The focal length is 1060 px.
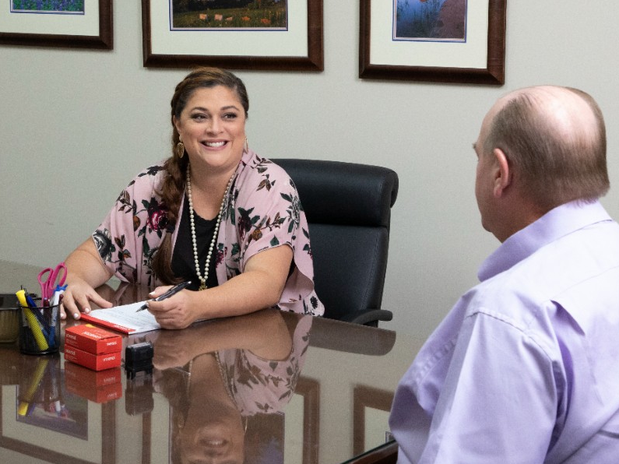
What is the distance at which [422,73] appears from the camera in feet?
11.4

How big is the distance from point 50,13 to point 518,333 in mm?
3369

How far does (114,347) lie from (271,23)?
2.01 metres

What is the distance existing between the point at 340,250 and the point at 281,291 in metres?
0.44

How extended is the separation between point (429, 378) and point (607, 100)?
6.28ft

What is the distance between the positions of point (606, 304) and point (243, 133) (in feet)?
5.41

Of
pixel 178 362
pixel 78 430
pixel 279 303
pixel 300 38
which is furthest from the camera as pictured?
pixel 300 38

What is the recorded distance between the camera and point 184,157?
2.98 m

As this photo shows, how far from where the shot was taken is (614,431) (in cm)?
141

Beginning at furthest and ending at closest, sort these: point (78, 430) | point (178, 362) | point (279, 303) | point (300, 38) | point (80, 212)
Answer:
point (80, 212), point (300, 38), point (279, 303), point (178, 362), point (78, 430)

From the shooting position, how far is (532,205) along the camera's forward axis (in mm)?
1536

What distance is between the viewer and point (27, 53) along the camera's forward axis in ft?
14.5

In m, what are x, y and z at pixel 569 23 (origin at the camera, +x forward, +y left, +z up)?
(3.23, -0.78, 0.62)

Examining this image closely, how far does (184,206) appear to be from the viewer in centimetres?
291

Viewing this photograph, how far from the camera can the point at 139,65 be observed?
4.11 m

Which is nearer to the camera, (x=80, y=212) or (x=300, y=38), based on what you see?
(x=300, y=38)

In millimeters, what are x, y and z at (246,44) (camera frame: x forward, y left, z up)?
(3840, 230, 683)

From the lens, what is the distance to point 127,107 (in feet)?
13.7

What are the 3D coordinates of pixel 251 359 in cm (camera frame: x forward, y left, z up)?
(209, 11, -25)

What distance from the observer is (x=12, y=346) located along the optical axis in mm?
2171

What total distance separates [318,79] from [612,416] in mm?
2467

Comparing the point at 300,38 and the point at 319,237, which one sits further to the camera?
the point at 300,38

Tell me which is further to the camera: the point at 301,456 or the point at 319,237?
the point at 319,237
